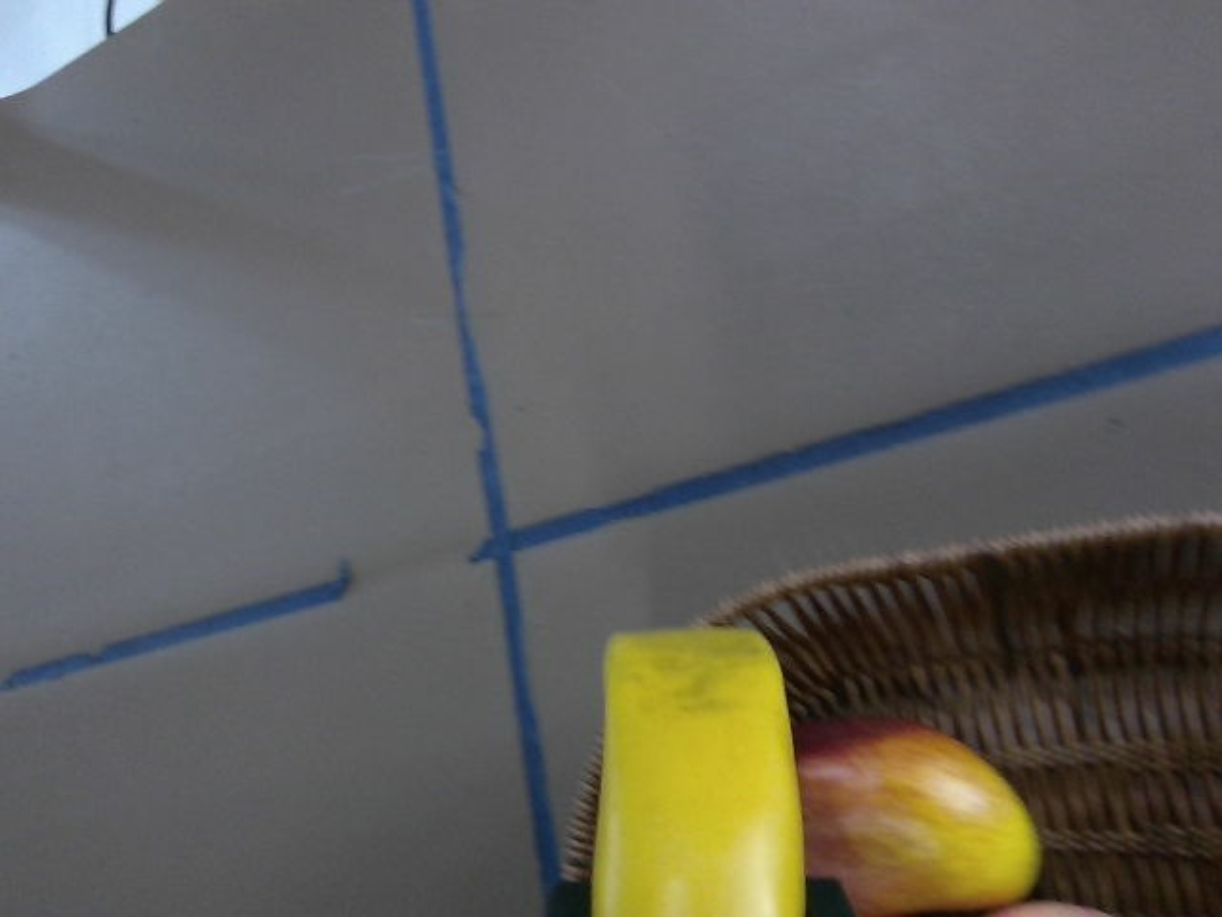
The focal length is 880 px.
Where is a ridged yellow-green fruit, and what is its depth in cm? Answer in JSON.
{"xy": [697, 839], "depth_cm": 13.2}
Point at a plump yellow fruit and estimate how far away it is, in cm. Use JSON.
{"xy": [909, 820], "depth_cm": 25.9}
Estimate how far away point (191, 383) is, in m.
0.493
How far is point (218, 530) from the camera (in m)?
0.465
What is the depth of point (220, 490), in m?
0.469
